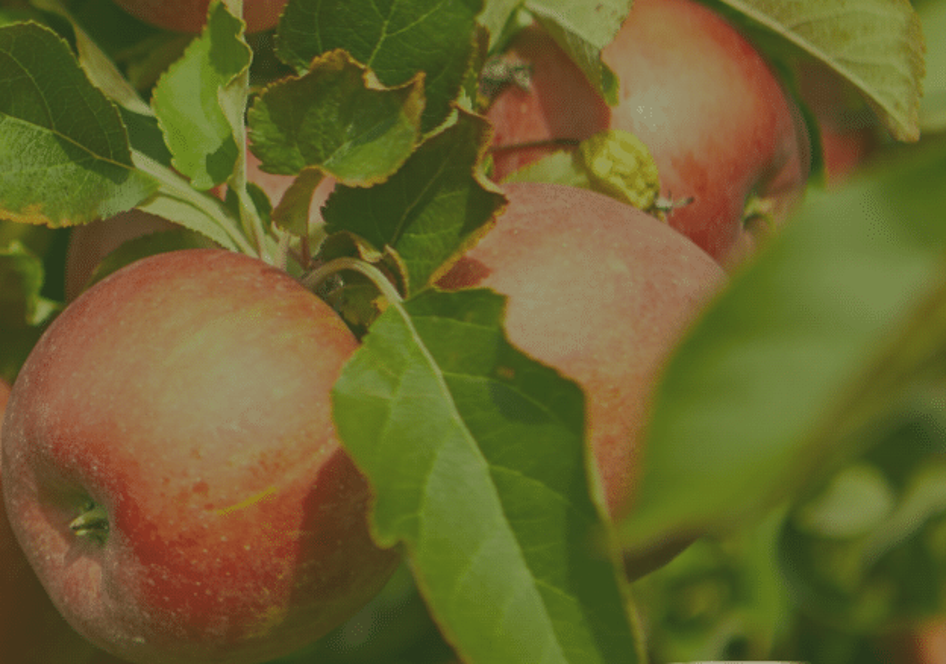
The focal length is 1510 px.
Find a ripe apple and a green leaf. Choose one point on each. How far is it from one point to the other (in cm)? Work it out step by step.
Ripe apple: at (593, 305), depth ≈ 29.4 cm
Green leaf: at (425, 202), depth ≈ 29.7 cm
Offset across the image ≈ 3.9 cm
Depth offset = 29.7 - 29.4 = 0.3 cm
Total distance = sqrt(offset across the image^2 + depth offset^2) = sqrt(3.9^2 + 0.3^2) = 3.9 cm
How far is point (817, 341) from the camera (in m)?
0.17
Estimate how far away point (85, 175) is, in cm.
30.5
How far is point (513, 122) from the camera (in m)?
0.36
